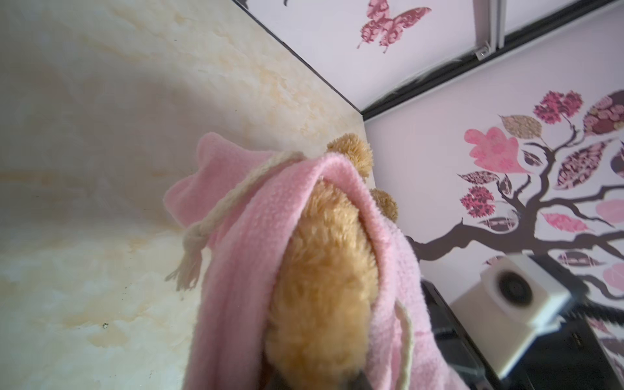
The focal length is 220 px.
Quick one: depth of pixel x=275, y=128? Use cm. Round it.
about 42 cm

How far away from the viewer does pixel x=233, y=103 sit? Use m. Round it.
about 0.35 m

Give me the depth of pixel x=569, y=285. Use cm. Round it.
about 13 cm

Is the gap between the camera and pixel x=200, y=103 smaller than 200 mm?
nope

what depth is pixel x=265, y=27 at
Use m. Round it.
about 0.51 m

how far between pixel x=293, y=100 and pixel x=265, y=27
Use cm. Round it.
about 18 cm

